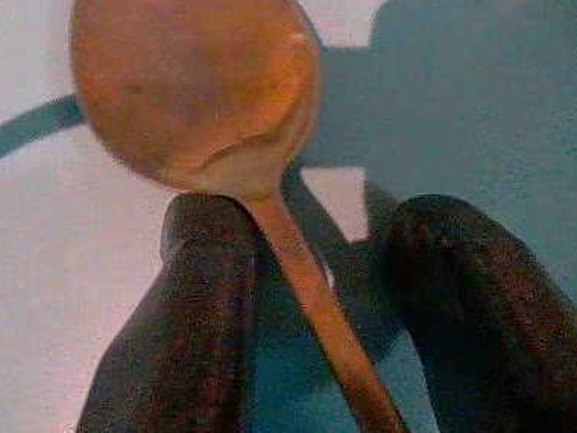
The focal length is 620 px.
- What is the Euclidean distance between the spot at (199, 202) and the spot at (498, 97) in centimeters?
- 5.6 centimeters
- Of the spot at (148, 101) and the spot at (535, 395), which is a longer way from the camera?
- the spot at (148, 101)
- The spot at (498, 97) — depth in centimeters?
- 10.7 centimeters
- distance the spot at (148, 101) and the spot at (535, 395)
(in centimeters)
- 7.2 centimeters
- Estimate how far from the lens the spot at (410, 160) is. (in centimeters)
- 10.7 centimeters
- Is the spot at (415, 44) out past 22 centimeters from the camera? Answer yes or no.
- no
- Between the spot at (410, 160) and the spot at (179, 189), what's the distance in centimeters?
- 4.0 centimeters
